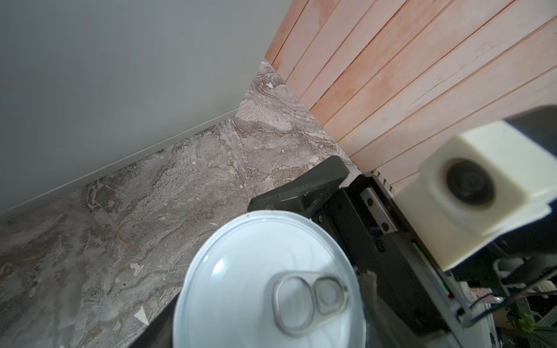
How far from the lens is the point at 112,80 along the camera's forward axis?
15.9 cm

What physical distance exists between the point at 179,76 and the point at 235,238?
0.642 ft

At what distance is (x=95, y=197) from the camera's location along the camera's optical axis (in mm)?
236

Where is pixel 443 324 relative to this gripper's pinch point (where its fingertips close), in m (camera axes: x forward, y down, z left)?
(0.004, 0.017, -0.087)

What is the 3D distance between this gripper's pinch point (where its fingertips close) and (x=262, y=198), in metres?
0.061

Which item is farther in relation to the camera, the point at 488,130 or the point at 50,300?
the point at 50,300

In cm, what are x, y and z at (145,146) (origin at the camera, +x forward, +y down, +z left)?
(26.5, -4.2, 17.2)

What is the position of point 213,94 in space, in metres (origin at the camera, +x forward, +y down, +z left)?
(0.286, -0.116, 0.088)

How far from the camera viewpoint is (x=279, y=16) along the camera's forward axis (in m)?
0.253

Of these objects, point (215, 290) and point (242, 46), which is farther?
point (242, 46)

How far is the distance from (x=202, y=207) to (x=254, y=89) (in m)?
0.309

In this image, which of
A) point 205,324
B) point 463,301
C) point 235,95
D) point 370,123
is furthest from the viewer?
point 370,123

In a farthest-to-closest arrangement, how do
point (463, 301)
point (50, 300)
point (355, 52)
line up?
point (355, 52) > point (50, 300) > point (463, 301)

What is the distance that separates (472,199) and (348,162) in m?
0.504

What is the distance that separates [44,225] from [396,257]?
32.7 cm

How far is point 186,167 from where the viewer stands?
0.310 m

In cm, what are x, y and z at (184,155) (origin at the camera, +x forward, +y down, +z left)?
(31.6, -3.6, 14.3)

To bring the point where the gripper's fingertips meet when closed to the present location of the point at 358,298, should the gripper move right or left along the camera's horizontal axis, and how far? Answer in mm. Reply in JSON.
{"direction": "right", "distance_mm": 39}

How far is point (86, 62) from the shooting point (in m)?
0.135

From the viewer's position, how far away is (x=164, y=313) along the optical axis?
72mm

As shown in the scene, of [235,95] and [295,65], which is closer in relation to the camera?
[235,95]

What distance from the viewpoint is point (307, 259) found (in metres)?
0.088

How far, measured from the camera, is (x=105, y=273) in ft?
0.700

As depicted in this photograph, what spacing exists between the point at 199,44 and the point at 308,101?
1.628 ft

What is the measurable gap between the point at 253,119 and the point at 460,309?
40.5cm

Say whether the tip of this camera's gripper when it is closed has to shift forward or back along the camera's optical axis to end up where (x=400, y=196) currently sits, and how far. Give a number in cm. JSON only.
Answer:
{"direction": "forward", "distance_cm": 4.0}

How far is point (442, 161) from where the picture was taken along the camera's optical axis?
9.2 centimetres
